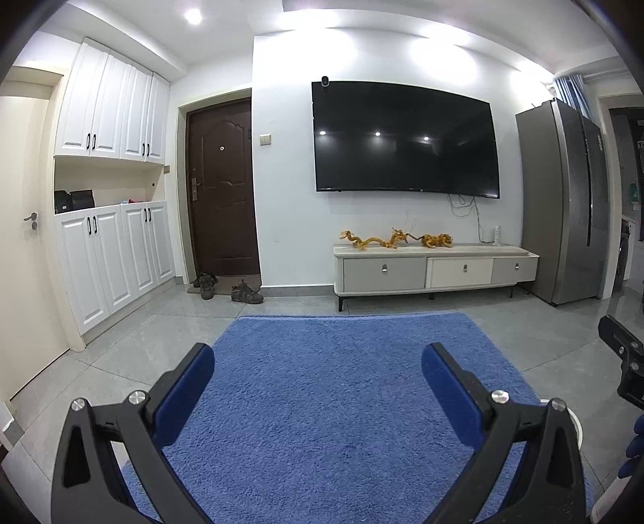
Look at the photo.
**So how far away from us is the rug located at (330, 387) in this picture?**
Approximately 0.36 m.

**what depth is the brown door located at (223, 190) at**
About 2.41 m from the camera.

**The point at (384, 123) further away than the point at (371, 331)?**
Yes

